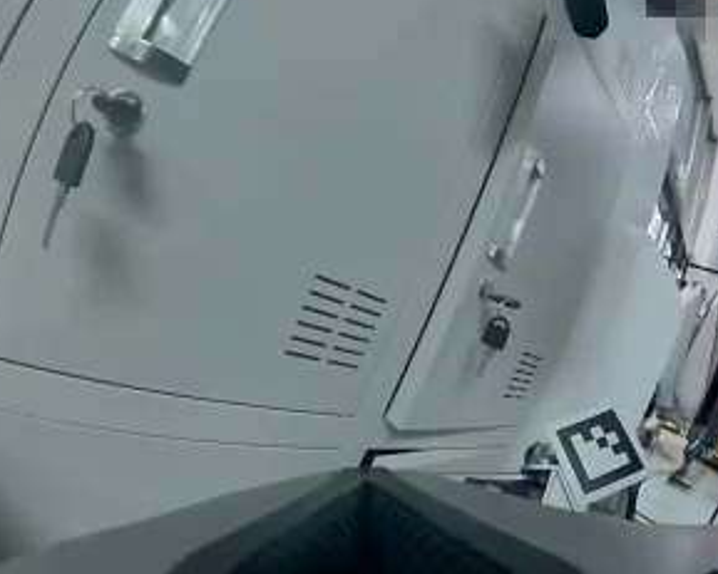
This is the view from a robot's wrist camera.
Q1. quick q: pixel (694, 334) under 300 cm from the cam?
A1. Yes.

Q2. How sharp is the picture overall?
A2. The picture is rather soft and slightly blurry, with little fine detail.

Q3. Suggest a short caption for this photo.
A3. Metal lockers with keys in their locks

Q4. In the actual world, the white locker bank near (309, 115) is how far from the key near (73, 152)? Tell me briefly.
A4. My estimate is 13.1 cm.

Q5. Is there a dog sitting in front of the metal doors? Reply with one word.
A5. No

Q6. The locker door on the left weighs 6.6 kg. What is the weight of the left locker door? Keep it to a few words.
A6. 6.6 kg

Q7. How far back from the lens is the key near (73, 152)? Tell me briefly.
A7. I'd say 12.2 cm.

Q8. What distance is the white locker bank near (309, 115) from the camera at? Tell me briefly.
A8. 21.0 cm or so.

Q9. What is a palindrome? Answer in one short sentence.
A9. A palindrome is a word or phrase that reads the same forwards and backwards.

